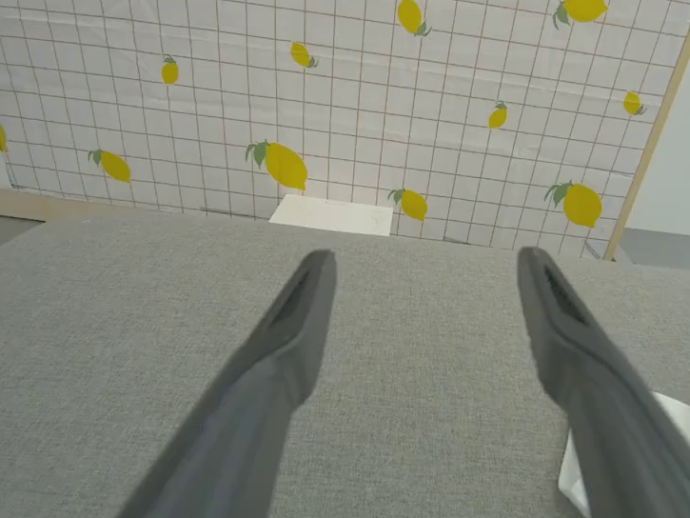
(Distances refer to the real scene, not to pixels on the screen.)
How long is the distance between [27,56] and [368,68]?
2.052 feet

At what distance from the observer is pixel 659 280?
1.270 feet

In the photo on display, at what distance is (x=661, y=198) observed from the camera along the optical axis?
3.413 feet

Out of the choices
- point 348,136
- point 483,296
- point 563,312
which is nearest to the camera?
point 563,312

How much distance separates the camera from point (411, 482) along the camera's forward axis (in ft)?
0.73

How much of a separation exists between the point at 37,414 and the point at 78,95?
83.9 cm

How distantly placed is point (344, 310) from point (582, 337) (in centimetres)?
24.8

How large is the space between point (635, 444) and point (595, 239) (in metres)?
0.98

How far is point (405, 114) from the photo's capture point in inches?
33.37

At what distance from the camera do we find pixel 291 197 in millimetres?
973

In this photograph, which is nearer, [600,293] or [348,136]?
[600,293]

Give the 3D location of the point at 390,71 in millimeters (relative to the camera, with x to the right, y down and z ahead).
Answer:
(79, -336, 810)

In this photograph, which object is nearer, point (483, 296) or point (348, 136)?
point (483, 296)

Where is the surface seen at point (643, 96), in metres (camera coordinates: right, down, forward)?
(0.536, -0.293, 0.759)

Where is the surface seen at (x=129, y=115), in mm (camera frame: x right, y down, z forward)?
(-410, -277, 927)

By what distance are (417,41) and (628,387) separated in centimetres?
81.2

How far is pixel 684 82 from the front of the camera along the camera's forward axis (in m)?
0.89

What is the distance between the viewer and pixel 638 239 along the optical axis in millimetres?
1107

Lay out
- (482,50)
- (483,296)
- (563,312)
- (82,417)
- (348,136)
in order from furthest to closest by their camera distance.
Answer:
(348,136), (482,50), (483,296), (82,417), (563,312)

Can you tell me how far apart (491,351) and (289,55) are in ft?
2.30

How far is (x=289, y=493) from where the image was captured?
21.9 cm

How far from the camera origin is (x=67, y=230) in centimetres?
43.2

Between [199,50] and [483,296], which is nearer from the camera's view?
[483,296]
